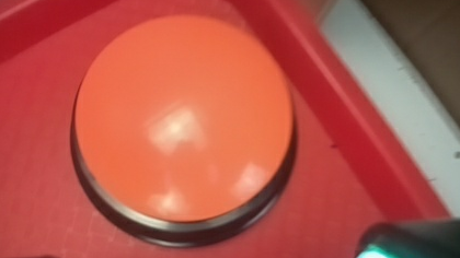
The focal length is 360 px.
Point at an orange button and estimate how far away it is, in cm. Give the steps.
Location: (183, 124)
Endpoints: (75, 118), (292, 118)
Apparent size = 292 − 75 = 217 px
Real size ≈ 7.0 cm
Depth = focal length × real size ÷ apparent size = 360 × 7.0 ÷ 217 = 11.6 cm
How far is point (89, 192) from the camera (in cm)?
12.6
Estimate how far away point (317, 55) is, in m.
0.144
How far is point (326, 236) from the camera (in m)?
0.147
